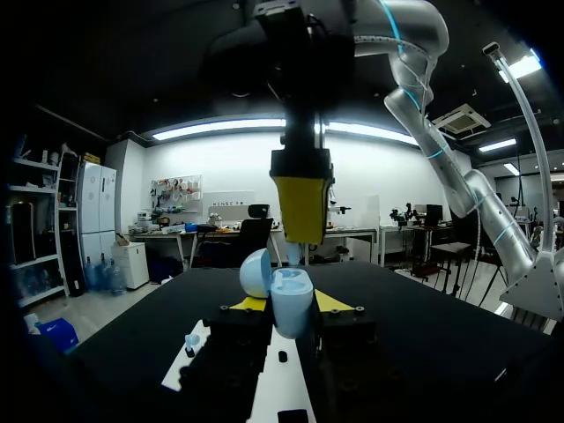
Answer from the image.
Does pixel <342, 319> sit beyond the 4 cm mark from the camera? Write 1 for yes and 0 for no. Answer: 1
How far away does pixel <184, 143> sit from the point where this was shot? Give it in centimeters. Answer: 290.1 cm
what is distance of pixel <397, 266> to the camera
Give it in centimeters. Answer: 298.7 cm
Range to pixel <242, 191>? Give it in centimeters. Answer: 300.6 cm
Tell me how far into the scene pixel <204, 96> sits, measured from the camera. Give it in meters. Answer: 2.442 m
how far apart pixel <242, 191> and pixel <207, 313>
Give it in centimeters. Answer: 287.9 cm
